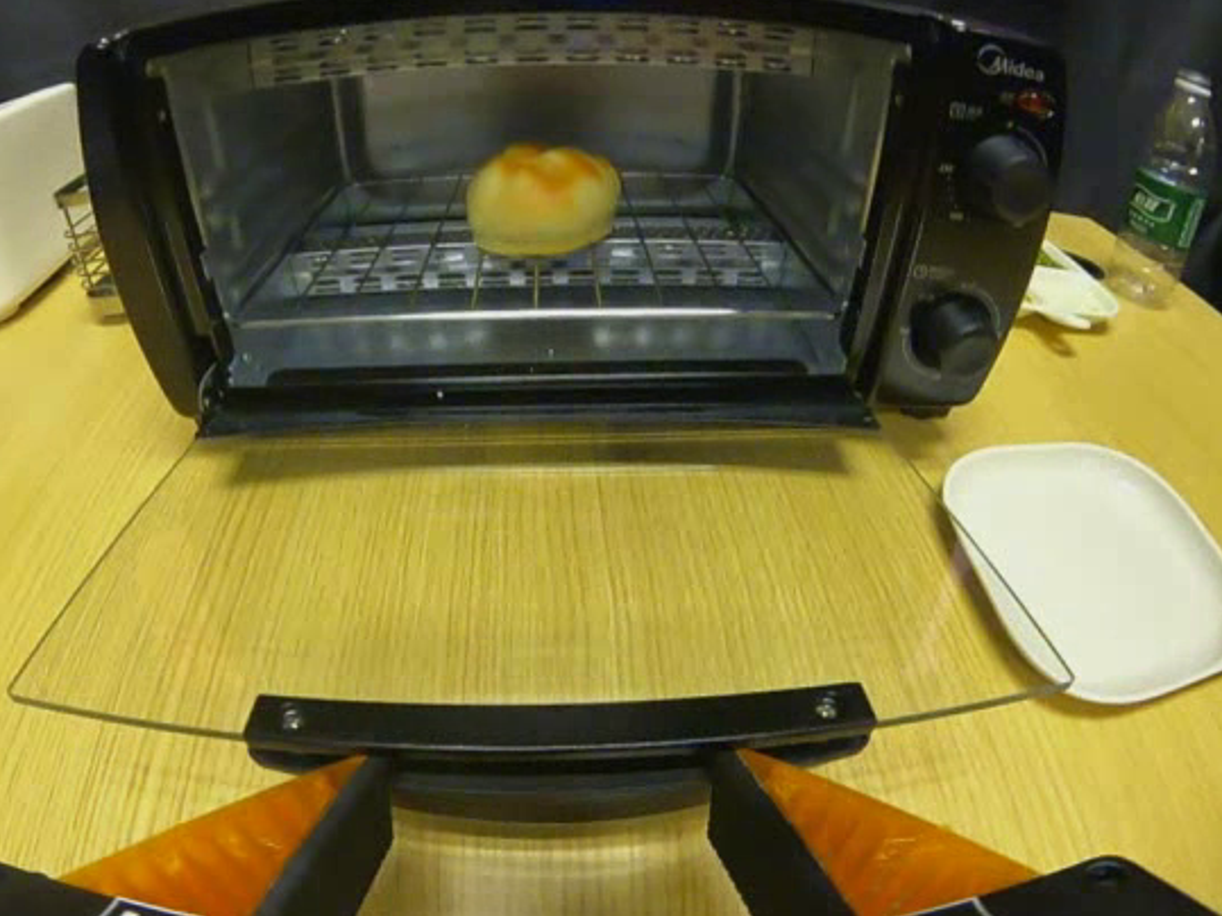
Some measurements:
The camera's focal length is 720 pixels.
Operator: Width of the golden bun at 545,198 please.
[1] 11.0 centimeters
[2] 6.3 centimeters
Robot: [2] 6.3 centimeters
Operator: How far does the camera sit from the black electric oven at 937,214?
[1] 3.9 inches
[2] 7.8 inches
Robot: [2] 7.8 inches
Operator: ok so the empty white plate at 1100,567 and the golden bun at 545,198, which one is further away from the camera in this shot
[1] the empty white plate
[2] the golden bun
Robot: [2] the golden bun
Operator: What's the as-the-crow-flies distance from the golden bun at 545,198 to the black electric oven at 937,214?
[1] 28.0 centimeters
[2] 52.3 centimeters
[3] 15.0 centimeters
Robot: [3] 15.0 centimeters
